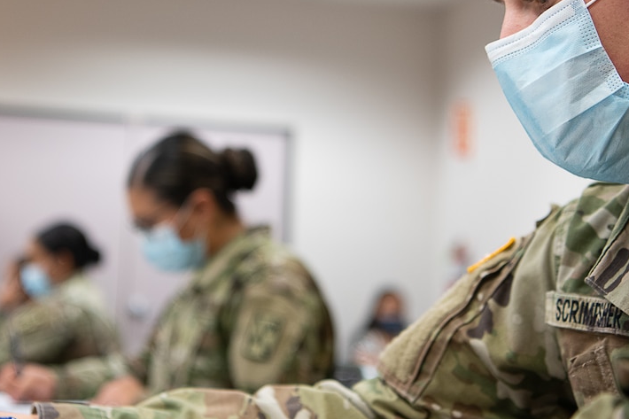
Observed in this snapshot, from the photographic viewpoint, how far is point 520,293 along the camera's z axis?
1.04m

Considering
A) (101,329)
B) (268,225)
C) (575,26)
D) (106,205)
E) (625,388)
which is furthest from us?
(106,205)

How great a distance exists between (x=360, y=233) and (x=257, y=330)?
12.9ft

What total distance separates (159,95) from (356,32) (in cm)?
141

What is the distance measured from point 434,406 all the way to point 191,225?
158 centimetres

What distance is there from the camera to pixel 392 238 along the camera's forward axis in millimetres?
6050

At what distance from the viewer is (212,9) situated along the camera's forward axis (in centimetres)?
578

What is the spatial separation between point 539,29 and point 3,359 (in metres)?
3.08

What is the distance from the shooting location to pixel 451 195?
5.91 m

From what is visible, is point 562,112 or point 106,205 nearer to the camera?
point 562,112

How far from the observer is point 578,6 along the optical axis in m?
0.93

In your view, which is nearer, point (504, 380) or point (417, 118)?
point (504, 380)

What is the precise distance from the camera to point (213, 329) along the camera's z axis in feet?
7.27

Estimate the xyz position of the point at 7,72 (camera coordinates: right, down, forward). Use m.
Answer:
(-1.88, -0.84, 5.44)

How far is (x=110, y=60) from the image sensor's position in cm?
560

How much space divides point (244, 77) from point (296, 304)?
3.89 meters

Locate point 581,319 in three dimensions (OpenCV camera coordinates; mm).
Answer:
(273, 112, 939)

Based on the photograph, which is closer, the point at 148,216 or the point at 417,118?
the point at 148,216

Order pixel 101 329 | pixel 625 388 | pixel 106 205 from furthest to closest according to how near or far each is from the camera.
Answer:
pixel 106 205 > pixel 101 329 > pixel 625 388

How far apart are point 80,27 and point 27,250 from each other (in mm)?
1513

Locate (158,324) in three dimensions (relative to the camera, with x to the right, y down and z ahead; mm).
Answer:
(-450, 330, 2599)

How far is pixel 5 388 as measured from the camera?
244 centimetres

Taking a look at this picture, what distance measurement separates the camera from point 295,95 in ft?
19.4
